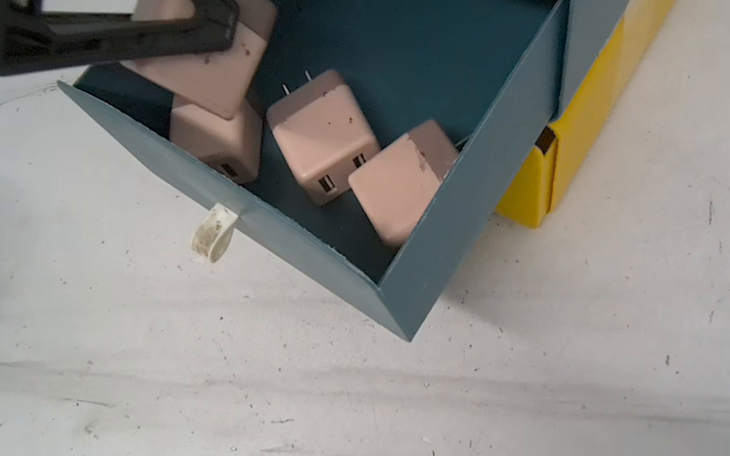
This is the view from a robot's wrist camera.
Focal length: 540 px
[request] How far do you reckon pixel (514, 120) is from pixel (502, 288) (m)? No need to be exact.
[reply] Roughly 0.12m.
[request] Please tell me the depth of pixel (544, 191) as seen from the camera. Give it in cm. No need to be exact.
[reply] Approximately 28cm.
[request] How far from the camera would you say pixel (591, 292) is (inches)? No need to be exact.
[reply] Somewhere near 11in.
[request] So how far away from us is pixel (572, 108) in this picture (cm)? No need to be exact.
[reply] Looks like 26cm.
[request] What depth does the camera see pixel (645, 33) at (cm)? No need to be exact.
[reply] Somewhere near 32cm.
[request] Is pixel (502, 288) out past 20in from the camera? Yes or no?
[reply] no
